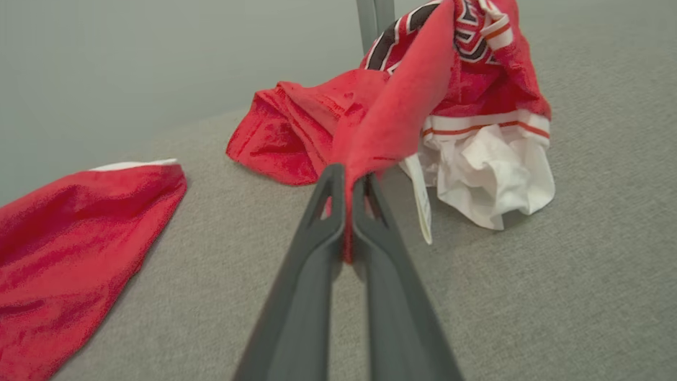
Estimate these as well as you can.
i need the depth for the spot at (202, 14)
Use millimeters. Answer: 586
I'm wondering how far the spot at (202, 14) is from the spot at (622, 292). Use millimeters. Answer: 667
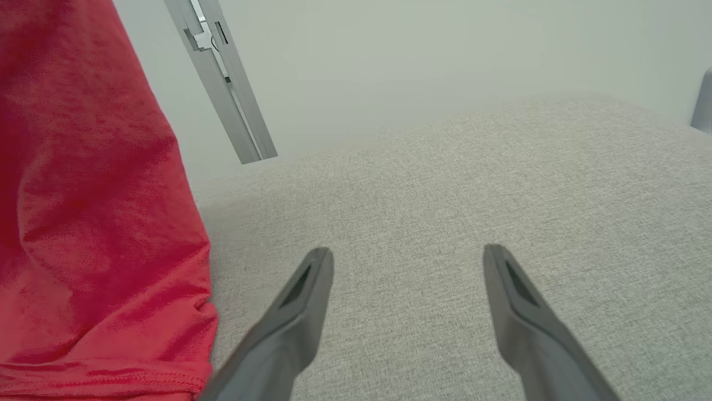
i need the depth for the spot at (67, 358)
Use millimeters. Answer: 207
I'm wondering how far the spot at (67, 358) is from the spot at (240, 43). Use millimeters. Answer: 599
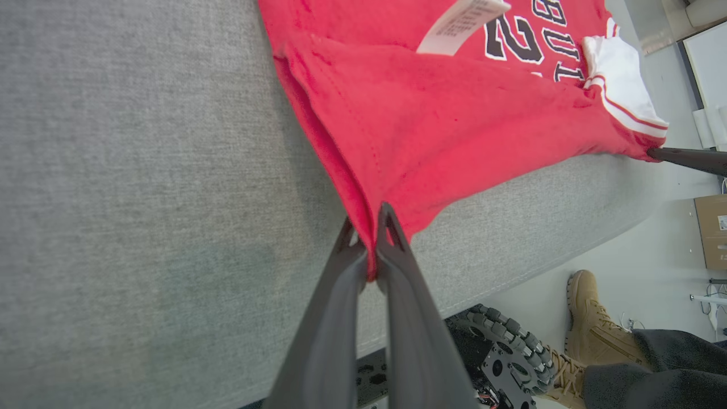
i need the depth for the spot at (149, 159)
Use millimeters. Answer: 97
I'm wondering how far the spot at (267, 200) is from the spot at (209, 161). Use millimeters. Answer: 26
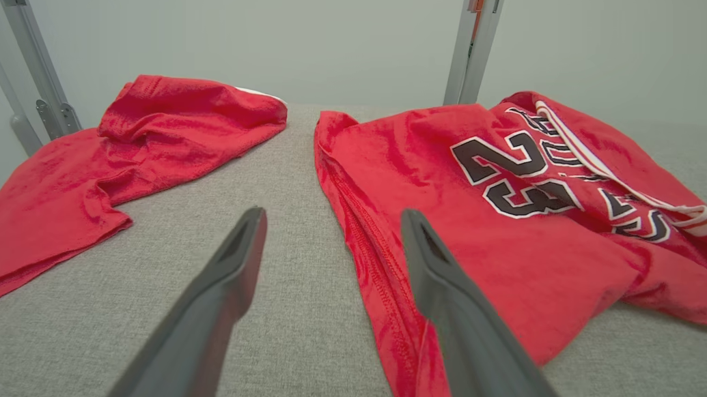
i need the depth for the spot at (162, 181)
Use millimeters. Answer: 291
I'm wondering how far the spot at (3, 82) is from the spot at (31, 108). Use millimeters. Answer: 89
